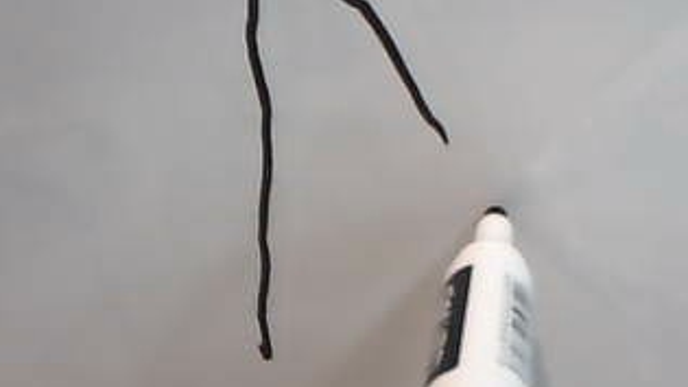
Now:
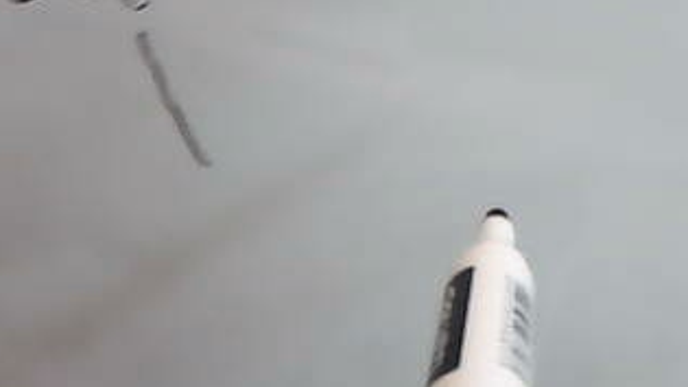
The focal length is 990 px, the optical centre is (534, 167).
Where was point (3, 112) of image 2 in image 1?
[328, 361]
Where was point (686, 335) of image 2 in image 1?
out of view
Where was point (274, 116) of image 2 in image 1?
out of view
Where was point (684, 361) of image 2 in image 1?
out of view
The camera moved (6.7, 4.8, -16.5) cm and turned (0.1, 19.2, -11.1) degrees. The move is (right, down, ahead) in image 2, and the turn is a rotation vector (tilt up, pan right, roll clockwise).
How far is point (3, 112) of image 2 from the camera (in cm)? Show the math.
In image 1: (328, 361)
Lens distortion: small
Corrected for the turn = (328, 361) rotated by (-0.1, -19.2, 11.1) degrees = (-99, 307)
Disparity in y = 307 − 112 = 195 px
Pixels from centre = 307 − 167 = 140 px
Depth = (focal length × move down − pixels from centre × move ahead) / disparity = (990 × 4.8 − 140 × (-16.5)) / 195 = (4752 − (-2310)) / 195 = 7062 / 195 = 36.2 cm
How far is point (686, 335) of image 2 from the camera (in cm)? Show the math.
In image 1: out of view, so can't triangulate
Estimated depth ≈ 36.2 cm
